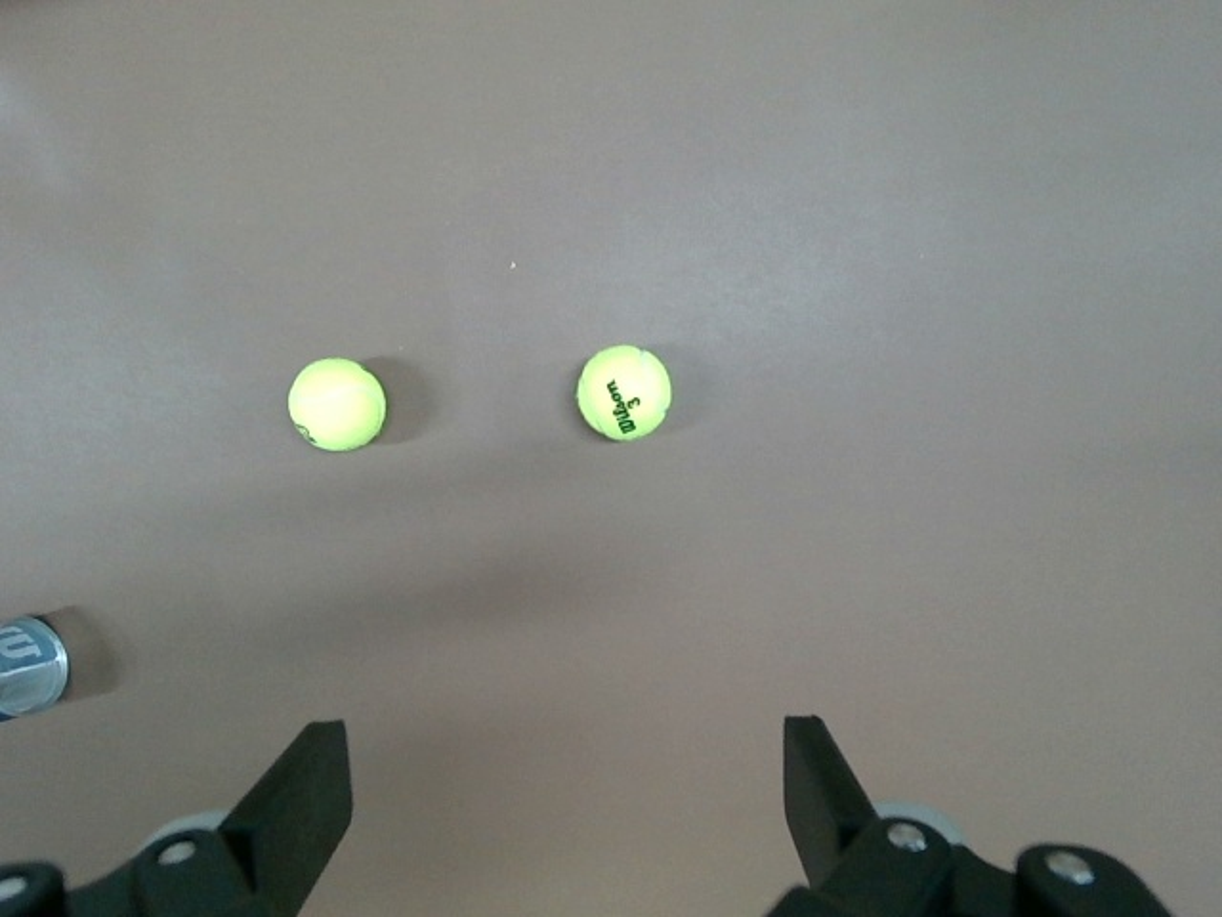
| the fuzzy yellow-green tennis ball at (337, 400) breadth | 6.5 cm. |
